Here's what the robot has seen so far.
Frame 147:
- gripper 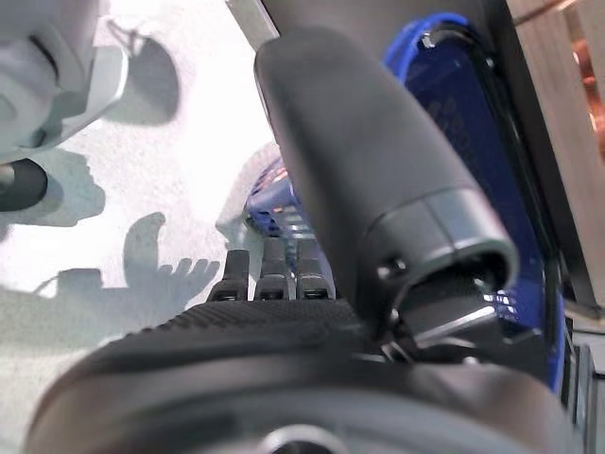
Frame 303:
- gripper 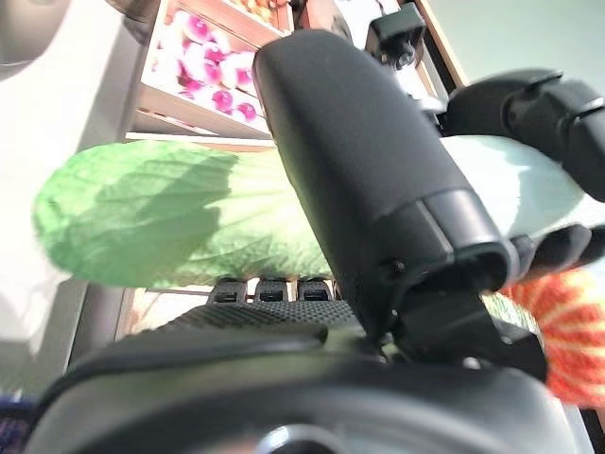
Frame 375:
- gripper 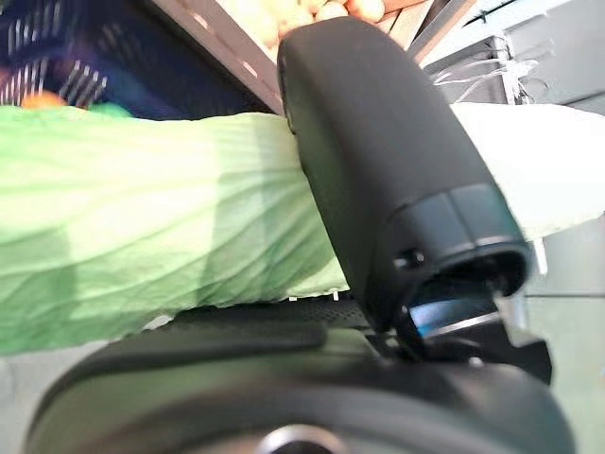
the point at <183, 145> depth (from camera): 10.0 cm
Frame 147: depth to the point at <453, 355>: 5.6 cm
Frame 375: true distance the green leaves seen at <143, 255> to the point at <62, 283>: 2.3 cm
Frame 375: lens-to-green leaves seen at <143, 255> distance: 8.9 cm
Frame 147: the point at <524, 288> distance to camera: 44.8 cm
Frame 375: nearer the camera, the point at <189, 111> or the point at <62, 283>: the point at <62, 283>
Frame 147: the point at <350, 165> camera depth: 6.2 cm
